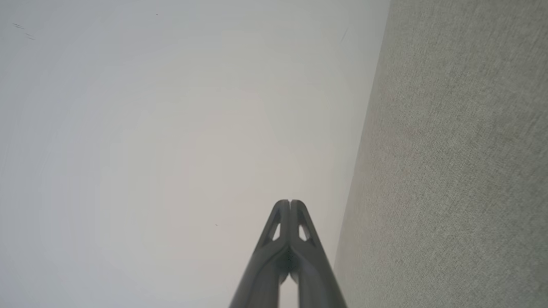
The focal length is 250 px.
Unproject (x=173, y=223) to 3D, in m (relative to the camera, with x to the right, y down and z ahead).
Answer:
(-0.273, 0.191, 0.702)

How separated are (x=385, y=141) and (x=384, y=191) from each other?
0.056 meters

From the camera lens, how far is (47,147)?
60.3 centimetres

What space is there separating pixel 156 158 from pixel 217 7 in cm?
35.5

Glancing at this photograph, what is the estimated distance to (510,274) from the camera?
4.95 inches

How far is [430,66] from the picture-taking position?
0.202 m

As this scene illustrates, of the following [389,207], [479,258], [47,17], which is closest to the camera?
[479,258]

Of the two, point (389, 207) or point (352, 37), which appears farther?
point (352, 37)

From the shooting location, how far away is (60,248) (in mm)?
750

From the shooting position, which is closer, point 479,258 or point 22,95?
point 479,258

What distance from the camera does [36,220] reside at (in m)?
0.703

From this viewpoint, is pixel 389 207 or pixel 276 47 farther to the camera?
pixel 276 47

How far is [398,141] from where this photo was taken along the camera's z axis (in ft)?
0.826

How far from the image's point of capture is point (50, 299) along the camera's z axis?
856 millimetres

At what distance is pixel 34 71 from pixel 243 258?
0.660 metres

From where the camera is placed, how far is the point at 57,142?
1.957 feet

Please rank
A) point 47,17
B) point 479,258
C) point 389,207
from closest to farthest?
1. point 479,258
2. point 389,207
3. point 47,17

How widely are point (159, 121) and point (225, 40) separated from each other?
0.228 meters

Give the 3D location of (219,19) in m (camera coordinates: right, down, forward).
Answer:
(-0.099, -0.247, 0.480)

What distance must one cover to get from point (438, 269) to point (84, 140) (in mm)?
702

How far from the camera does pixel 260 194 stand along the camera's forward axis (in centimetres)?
65.9

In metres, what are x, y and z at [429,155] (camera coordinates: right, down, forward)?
(0.126, 0.002, 0.199)

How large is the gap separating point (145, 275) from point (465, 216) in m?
0.896
